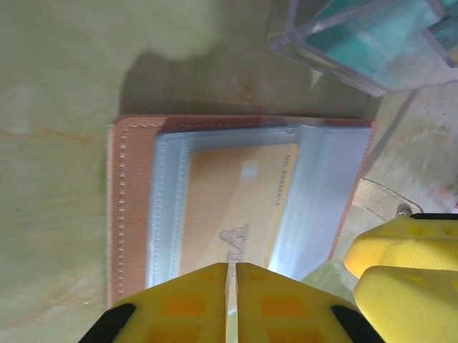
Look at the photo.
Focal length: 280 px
Question: Estimate the vertical offset, in the gripper frame, from the end-effector axis to the tan credit card. Use cm.
Answer: Roughly 0.6 cm up.

Question: How far forward is the tan credit card, measured from the fingertips along where the gripper points, in cm?
Answer: I'd say 2.0 cm.

